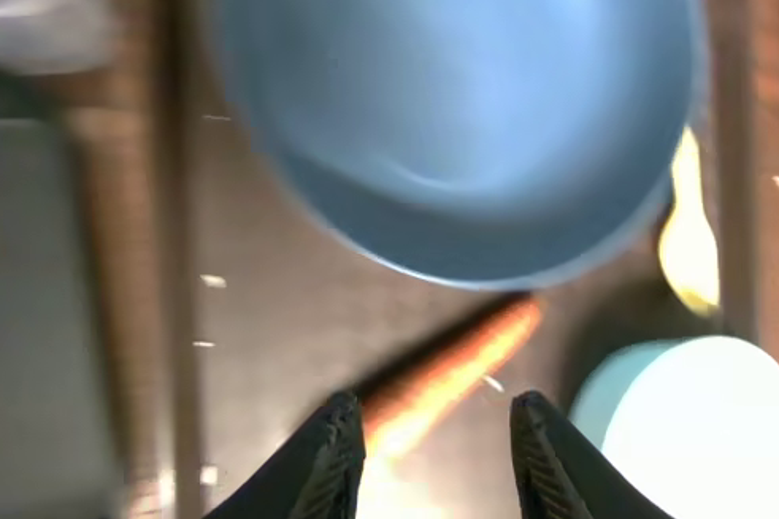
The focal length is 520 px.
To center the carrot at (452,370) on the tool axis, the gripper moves 9 millimeters to the right and 76 millimeters down.
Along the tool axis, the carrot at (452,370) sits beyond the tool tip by 101 millimeters.
